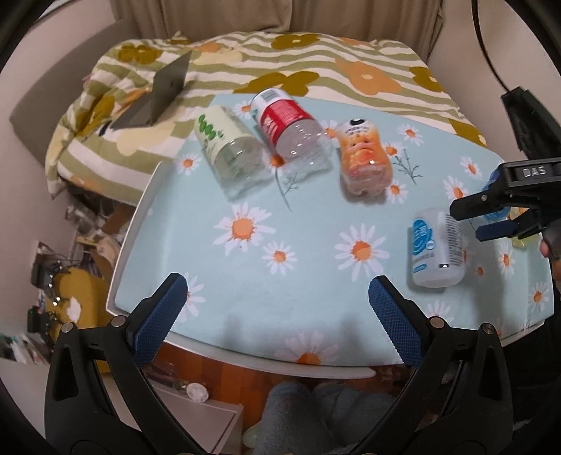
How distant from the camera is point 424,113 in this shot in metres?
0.500

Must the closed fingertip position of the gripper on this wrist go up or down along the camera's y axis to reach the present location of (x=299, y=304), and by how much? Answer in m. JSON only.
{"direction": "down", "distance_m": 0.053}

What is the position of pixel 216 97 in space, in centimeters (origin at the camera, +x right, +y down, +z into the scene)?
(-11.9, -22.1, 35.5)

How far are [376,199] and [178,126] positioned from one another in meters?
0.618

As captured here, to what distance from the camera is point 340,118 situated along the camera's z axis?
0.317 m

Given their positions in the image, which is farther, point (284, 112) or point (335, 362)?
point (284, 112)

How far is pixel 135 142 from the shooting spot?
58.1 centimetres

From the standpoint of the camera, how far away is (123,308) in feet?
0.557

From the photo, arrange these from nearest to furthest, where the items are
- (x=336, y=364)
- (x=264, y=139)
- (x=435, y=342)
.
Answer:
(x=435, y=342) → (x=336, y=364) → (x=264, y=139)

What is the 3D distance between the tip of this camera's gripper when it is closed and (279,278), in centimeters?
8.5

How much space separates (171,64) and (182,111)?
18.0 centimetres

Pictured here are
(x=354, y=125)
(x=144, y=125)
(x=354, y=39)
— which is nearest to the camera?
(x=354, y=125)

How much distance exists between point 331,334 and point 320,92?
653mm

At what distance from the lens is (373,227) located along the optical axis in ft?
0.764

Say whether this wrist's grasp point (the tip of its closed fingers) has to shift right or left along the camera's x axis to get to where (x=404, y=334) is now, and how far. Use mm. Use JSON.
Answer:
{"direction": "right", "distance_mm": 53}

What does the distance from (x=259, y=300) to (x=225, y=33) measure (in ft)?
5.109

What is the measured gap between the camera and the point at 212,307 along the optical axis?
0.196 m

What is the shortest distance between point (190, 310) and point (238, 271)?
0.067 meters

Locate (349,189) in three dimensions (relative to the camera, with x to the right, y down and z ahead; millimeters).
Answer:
(80, -28, 239)

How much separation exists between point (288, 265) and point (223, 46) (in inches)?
46.15

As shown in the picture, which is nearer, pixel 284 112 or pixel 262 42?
pixel 284 112

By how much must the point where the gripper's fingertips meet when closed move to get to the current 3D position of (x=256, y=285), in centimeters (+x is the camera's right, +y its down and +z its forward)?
(-2.2, 3.7, 7.7)

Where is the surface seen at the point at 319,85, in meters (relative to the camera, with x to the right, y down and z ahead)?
(0.132, -0.425, 0.614)

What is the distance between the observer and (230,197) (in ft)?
0.835

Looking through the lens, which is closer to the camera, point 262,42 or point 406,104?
point 406,104

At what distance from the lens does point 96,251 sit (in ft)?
2.188

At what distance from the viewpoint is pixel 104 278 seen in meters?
0.635
